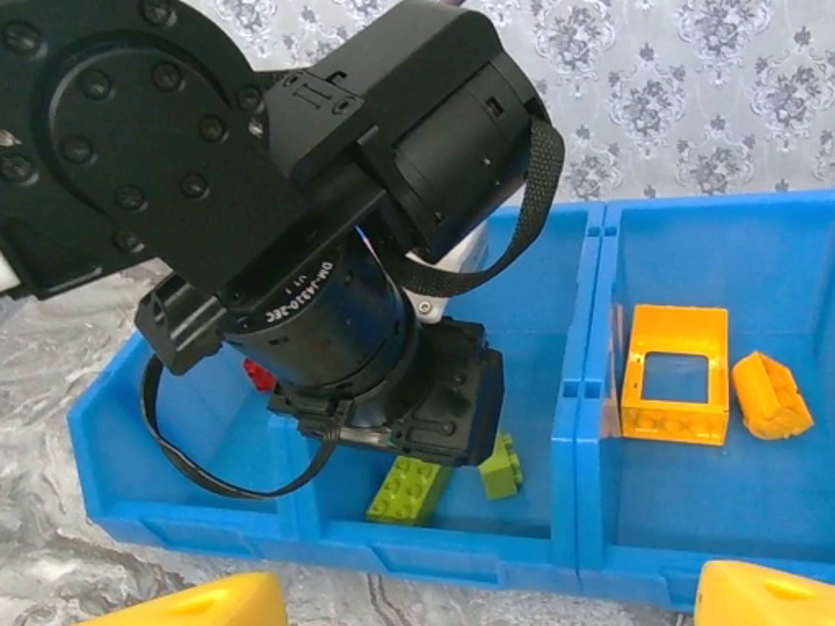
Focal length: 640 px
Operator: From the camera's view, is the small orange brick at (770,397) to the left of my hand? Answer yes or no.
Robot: No.
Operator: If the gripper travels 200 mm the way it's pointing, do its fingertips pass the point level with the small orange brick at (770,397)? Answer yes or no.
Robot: No.
